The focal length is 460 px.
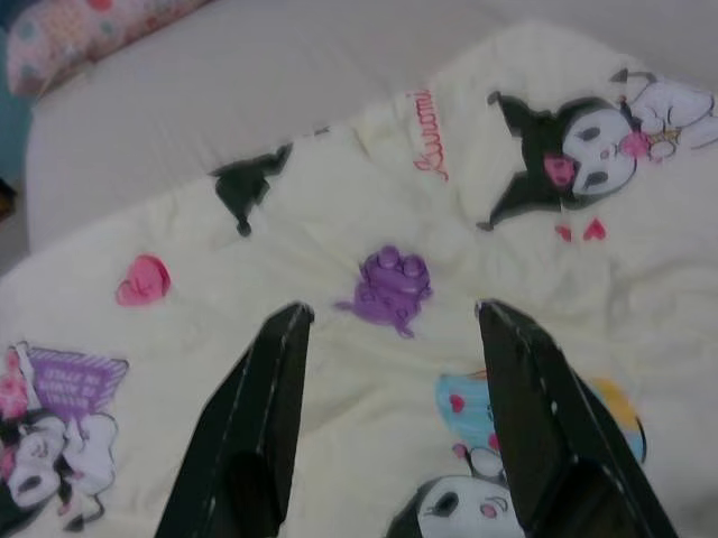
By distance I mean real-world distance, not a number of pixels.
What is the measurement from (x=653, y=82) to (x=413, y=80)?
1.097 ft

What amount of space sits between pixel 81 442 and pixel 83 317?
148mm

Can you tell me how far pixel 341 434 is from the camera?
40.4 centimetres

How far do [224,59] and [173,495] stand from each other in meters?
1.032

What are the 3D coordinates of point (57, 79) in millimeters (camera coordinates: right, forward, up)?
(-718, 1071, 447)

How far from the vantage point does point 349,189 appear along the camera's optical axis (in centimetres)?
56.6

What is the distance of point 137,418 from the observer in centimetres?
44.9

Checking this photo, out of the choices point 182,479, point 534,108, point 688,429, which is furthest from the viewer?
point 534,108

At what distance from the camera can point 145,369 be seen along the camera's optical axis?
47.9 centimetres

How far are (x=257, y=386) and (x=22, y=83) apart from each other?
4.444ft

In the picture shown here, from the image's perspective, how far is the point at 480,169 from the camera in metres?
0.545

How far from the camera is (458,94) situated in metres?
0.639

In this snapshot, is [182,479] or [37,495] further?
[37,495]

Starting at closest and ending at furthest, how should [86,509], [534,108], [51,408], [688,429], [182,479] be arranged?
[182,479]
[688,429]
[86,509]
[51,408]
[534,108]

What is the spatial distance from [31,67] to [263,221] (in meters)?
0.948

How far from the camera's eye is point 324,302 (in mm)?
489

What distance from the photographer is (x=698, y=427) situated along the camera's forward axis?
34.2cm

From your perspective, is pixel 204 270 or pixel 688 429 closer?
pixel 688 429

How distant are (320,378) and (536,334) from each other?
1.206ft

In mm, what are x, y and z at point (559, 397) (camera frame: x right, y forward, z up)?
(32, 76, -21)

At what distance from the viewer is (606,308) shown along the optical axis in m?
0.426

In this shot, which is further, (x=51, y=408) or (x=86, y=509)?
(x=51, y=408)

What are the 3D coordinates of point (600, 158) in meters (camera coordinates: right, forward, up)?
(0.255, 0.497, 0.121)
